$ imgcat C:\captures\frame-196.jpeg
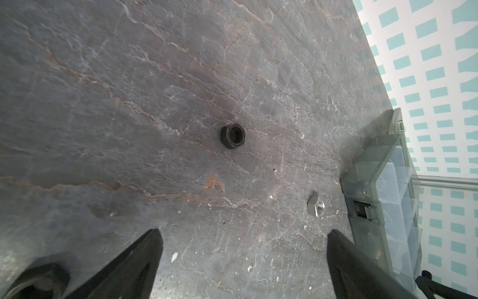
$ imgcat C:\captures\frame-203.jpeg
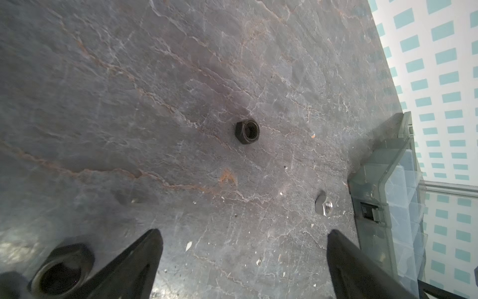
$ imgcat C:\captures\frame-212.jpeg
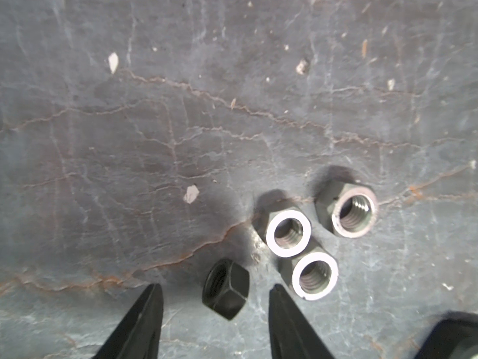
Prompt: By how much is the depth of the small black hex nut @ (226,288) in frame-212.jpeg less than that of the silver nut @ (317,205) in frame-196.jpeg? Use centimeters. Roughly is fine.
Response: 13

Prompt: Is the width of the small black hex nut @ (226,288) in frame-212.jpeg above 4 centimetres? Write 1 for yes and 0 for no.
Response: 0

